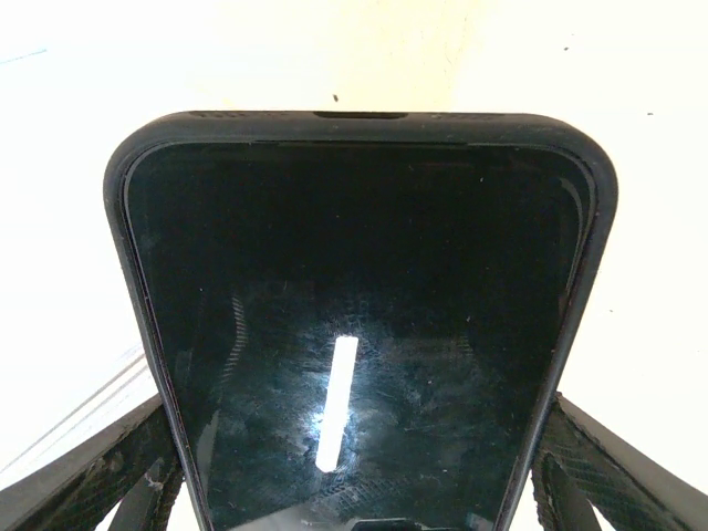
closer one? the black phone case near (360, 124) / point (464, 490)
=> black phone case near (360, 124)
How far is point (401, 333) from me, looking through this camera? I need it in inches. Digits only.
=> 2.9
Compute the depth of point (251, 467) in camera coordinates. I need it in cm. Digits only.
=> 9.0
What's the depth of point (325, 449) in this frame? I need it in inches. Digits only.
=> 3.4
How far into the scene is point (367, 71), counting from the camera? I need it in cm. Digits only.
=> 20.1
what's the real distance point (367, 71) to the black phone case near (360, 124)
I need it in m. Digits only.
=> 0.158
